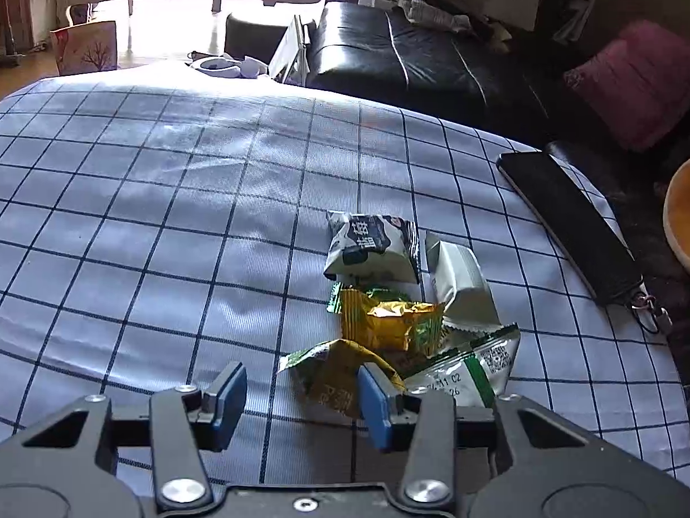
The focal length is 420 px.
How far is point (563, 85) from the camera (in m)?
1.346
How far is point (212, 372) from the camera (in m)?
0.190
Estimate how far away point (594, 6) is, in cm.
141.6
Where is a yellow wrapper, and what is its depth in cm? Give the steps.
Location: (379, 325)
Edge pixels: (341, 316), (441, 332)
Size in the image = sqrt((441 - 341)**2 + (332 - 316)**2) = 101 px
Actual size ~ 4.9 cm
Depth = focal length * actual size / size in the image = 420 * 4.9 / 101 = 20.4 cm
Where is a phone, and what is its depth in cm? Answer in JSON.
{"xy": [611, 274], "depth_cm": 26.5}
